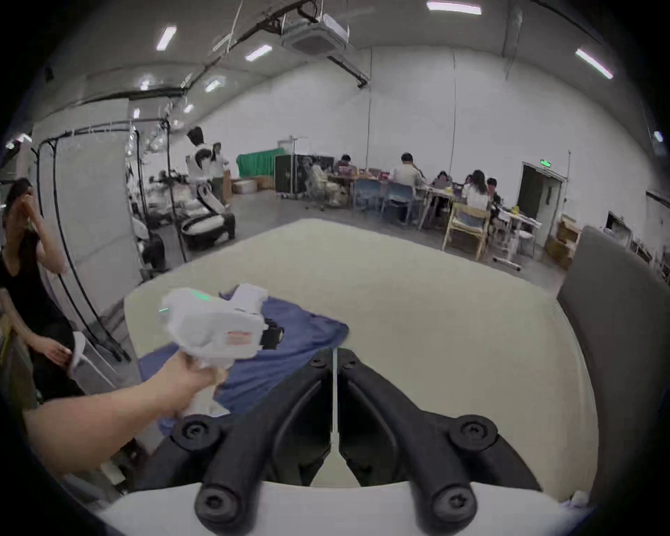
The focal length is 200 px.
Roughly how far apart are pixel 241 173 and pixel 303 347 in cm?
939.7

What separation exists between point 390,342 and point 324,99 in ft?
24.979

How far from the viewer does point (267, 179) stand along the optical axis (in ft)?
22.397

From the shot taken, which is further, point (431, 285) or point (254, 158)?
point (254, 158)

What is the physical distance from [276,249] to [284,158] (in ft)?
15.219

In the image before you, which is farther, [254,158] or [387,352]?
[254,158]

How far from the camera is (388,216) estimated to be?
3.699m

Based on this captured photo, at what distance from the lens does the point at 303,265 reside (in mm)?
921

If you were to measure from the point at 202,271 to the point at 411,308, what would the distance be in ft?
3.063

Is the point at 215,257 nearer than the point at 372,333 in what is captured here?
No

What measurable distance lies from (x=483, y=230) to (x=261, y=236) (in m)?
2.657

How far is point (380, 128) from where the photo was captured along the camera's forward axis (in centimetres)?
483.5

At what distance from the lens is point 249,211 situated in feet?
12.897

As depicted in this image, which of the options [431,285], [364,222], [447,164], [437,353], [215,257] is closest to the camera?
[437,353]

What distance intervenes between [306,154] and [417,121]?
4044 mm

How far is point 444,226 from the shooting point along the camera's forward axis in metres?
3.568

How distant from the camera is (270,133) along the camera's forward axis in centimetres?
685.2

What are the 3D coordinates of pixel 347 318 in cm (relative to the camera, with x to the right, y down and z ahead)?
(3.9, 15.8, 61.5)

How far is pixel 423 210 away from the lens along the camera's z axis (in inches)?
127.83

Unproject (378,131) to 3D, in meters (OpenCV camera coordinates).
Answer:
(1.294, -4.071, 4.894)

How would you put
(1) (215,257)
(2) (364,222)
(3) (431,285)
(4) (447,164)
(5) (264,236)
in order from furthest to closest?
(4) (447,164), (2) (364,222), (5) (264,236), (1) (215,257), (3) (431,285)

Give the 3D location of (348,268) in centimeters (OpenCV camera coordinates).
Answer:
(6.3, -0.1, 91.1)

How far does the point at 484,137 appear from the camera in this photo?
11.239 ft
